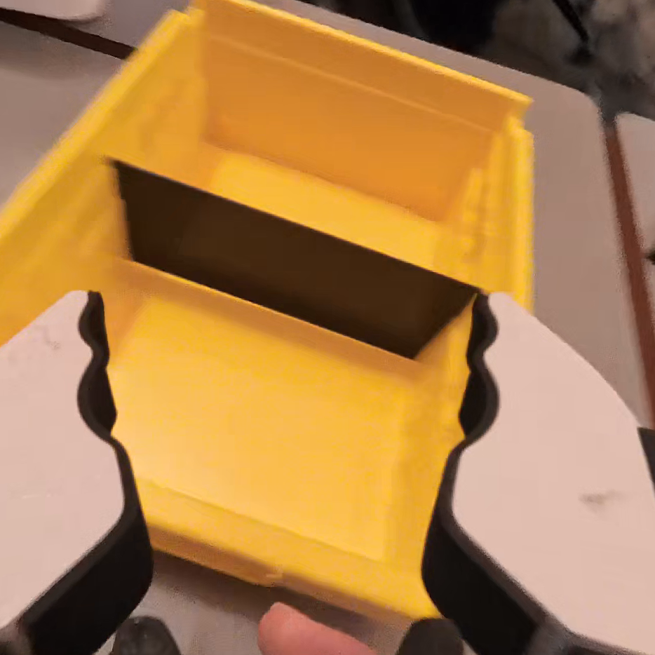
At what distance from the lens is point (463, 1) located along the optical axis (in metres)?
1.988

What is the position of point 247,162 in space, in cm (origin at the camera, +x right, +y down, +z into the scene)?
(-6.1, -12.1, 41.2)

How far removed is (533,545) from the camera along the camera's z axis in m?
0.071

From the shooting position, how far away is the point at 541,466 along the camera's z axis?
0.082 metres

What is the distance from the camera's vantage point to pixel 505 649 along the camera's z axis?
0.230 ft

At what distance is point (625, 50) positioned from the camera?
2.351m

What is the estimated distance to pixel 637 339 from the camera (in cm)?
41.3

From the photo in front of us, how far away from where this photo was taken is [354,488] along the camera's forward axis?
0.294 meters

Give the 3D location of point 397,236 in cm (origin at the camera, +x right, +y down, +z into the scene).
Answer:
(4.8, -6.4, 40.7)

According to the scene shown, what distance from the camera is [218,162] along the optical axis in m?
0.405

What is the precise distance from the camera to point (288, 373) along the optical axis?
0.322 metres

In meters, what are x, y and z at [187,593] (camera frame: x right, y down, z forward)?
(-0.063, 0.119, 0.249)
